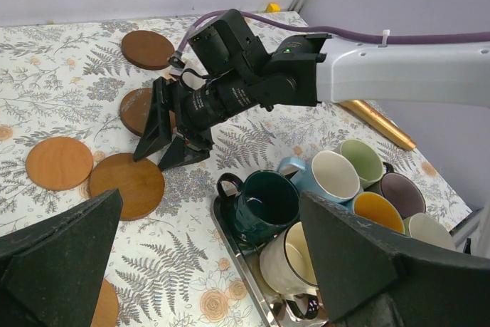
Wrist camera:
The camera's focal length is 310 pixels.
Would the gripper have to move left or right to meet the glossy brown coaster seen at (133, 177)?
Left.
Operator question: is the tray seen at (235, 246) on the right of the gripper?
Yes.
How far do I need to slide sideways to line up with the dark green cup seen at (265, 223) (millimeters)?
Right by 71 mm.
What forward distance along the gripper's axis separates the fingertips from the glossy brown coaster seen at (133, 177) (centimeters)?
19.6 cm.
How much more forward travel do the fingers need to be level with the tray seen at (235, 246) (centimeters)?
11.2 cm.
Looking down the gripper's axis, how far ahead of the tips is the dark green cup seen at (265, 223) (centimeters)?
11.3 cm.
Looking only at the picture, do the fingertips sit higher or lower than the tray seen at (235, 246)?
Higher.
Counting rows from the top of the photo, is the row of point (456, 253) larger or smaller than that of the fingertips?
Larger.
